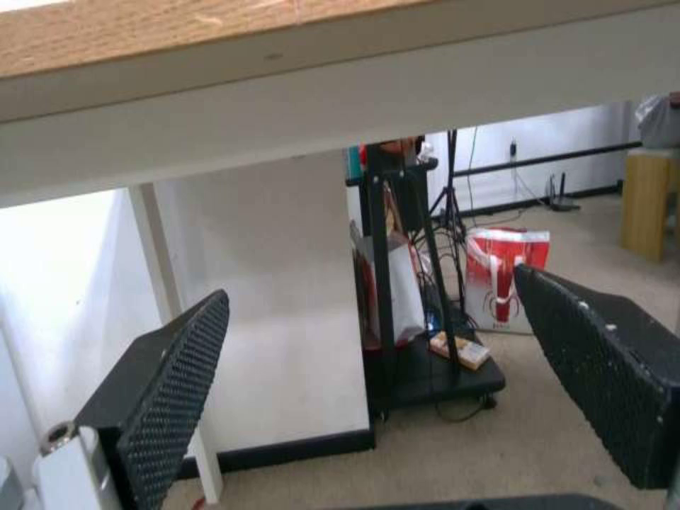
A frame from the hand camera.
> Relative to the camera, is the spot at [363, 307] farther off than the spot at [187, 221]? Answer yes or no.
Yes
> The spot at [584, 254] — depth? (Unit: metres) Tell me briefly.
Approximately 1.979 m.
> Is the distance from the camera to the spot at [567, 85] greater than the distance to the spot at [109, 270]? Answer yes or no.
No
